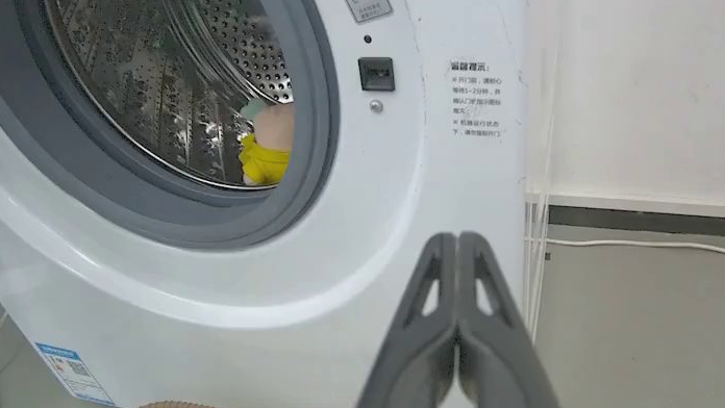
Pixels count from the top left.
**Question:** Estimate depth: the spot at (232,95).
(A) 0.304 metres
(B) 0.638 metres
**Answer:** (B) 0.638 metres

**Question:** how much deeper in the frame is the spot at (571,120) than the spot at (56,97)
(A) 0.857 metres
(B) 0.494 metres
(C) 0.285 metres
**Answer:** (C) 0.285 metres

**Question:** What depth would a depth sensor at the camera report for the spot at (628,169)?
(A) 0.554 metres
(B) 0.818 metres
**Answer:** (B) 0.818 metres

**Question:** Estimate, in the real 3D scene, the distance from the spot at (284,136) to the spot at (419,88).
(A) 0.512 metres
(B) 0.284 metres
**Answer:** (B) 0.284 metres

**Question:** Where along the depth axis is the spot at (469,155), counting from the camera?
(A) 0.319 metres
(B) 1.279 metres
(C) 0.639 metres
(D) 0.159 metres
**Answer:** (A) 0.319 metres

**Question:** How far off is the spot at (284,136) from whoever took this picture?
(A) 0.298 metres
(B) 2.242 metres
(C) 0.584 metres
(D) 1.144 metres
**Answer:** (C) 0.584 metres

**Question:** Can you tell how far the spot at (419,88) is from the camera?
(A) 0.327 metres
(B) 0.583 metres
**Answer:** (A) 0.327 metres

